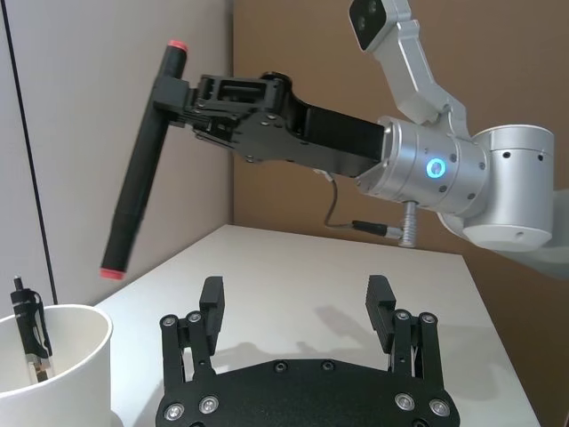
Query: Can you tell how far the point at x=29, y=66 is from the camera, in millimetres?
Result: Around 354 mm.
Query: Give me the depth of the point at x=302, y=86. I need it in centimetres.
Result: Approximately 72.8 cm.
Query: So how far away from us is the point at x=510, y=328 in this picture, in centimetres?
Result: Looks like 72.3 cm.
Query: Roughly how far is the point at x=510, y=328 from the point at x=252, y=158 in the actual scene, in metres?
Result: approx 0.735 m
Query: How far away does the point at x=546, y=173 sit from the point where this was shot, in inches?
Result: It's 9.7 in away.
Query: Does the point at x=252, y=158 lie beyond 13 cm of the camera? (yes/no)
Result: yes
